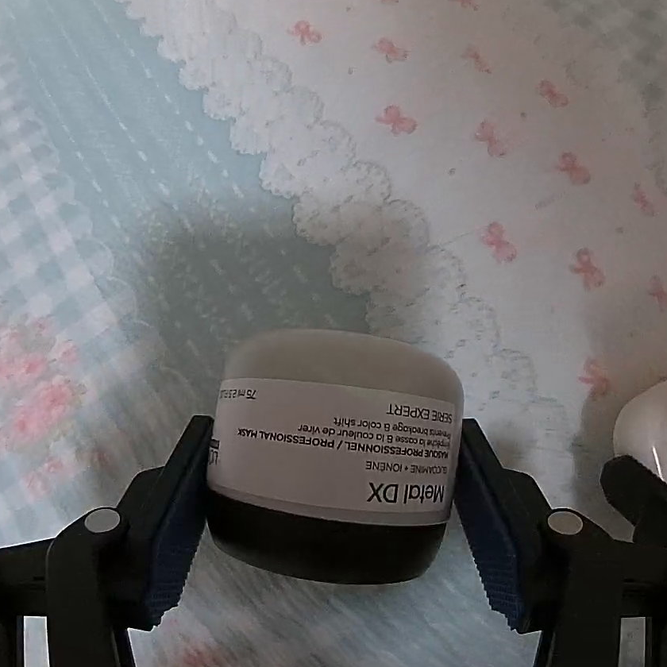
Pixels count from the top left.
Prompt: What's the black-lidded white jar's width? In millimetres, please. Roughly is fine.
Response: 53

